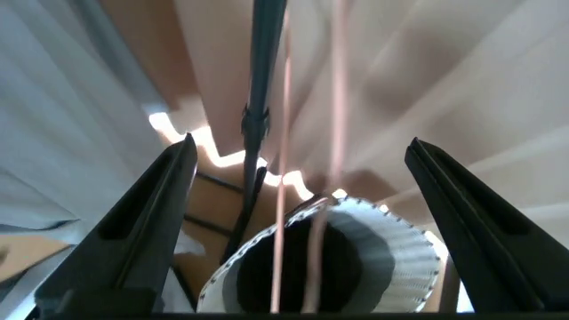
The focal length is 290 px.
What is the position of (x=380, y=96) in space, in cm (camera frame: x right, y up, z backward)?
(18.9, 12.4, -55.6)

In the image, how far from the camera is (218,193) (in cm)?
106.1

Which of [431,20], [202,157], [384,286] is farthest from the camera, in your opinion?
[202,157]

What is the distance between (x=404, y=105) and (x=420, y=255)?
400 mm

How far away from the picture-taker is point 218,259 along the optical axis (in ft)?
3.32

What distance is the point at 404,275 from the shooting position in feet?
2.45

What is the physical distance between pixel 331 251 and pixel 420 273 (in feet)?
1.09

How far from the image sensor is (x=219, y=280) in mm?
641

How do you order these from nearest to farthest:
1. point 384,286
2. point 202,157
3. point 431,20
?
point 431,20, point 384,286, point 202,157

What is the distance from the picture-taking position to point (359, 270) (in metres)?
0.93

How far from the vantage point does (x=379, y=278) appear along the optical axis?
832mm

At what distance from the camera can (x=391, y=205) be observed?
88.3 centimetres

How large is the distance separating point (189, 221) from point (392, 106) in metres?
0.78

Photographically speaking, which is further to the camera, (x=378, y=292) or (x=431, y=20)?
(x=378, y=292)

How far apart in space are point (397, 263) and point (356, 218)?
16.1cm

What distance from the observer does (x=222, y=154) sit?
42.80 inches

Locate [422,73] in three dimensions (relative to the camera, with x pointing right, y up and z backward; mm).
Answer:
(233, 145, -474)

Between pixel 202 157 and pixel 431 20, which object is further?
pixel 202 157

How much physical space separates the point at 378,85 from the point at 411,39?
12.0 centimetres

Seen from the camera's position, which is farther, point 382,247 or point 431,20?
point 382,247

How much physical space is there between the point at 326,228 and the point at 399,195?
0.27 meters

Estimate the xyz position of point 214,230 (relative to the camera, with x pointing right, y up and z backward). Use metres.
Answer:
(-0.243, -0.252, -1.030)

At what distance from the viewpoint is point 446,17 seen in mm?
368
